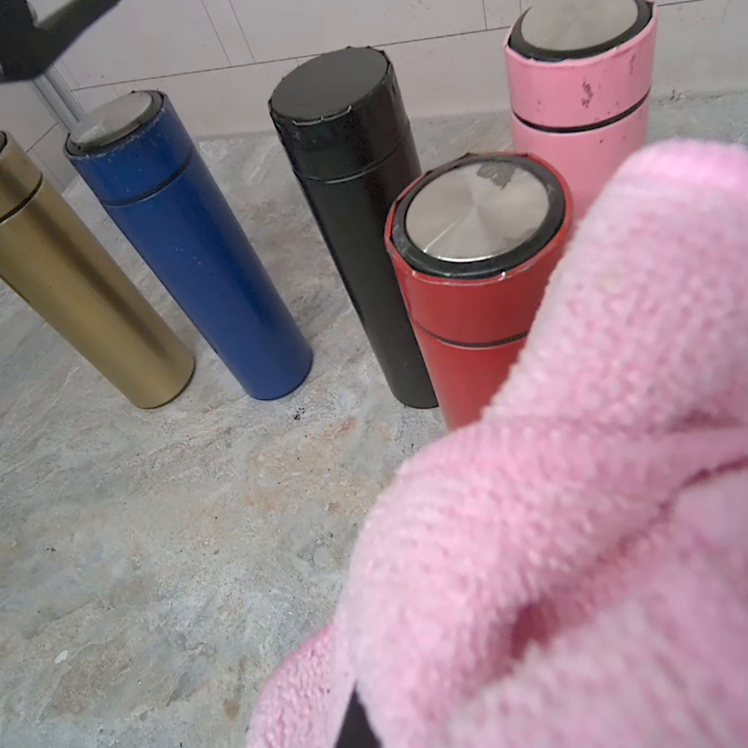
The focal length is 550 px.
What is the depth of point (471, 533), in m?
0.06
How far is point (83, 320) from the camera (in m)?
0.42
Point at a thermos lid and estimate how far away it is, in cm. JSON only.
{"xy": [339, 115], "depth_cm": 23.2}
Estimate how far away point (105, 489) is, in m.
0.45
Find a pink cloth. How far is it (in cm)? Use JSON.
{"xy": [519, 548], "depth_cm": 6.0}
